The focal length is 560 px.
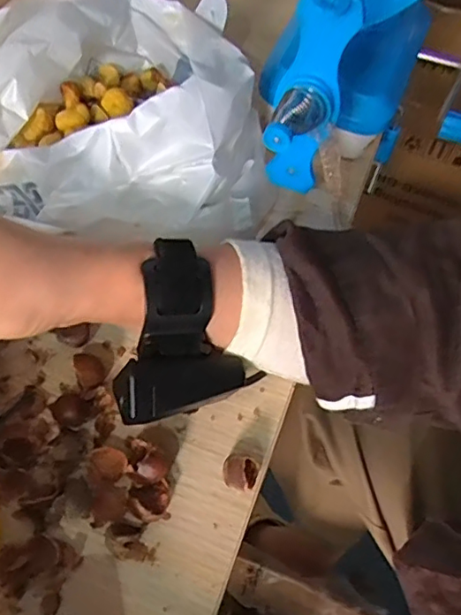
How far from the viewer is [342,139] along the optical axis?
422 millimetres

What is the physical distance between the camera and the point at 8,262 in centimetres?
26.7

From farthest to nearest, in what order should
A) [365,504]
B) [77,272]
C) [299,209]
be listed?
[365,504] → [299,209] → [77,272]

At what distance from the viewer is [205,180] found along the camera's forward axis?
0.352m

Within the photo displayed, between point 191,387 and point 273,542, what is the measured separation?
0.626m

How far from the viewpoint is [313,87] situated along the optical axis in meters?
0.302

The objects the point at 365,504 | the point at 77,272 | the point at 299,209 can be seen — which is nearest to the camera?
the point at 77,272

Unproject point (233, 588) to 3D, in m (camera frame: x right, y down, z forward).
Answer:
(0.004, 0.359, 0.698)

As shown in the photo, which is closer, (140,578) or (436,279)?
(140,578)

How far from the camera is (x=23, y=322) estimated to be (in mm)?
275

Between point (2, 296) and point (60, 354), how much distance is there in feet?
0.304

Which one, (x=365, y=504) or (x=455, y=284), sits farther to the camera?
(x=365, y=504)

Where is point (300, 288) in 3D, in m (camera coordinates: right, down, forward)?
(0.037, -0.010, 0.302)

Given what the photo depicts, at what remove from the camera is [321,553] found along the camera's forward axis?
826 millimetres

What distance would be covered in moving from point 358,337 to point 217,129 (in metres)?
0.146

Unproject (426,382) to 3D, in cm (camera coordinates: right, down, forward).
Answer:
(11.3, 4.4, 33.0)

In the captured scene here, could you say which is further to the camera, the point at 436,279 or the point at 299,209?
the point at 299,209

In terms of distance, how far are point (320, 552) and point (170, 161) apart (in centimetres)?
68.4

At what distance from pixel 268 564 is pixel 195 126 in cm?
55.4

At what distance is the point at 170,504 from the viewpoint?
0.307m

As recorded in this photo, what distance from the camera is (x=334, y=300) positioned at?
30.2 centimetres

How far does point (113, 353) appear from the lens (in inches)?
14.02

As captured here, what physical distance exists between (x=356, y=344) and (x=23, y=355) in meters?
0.204
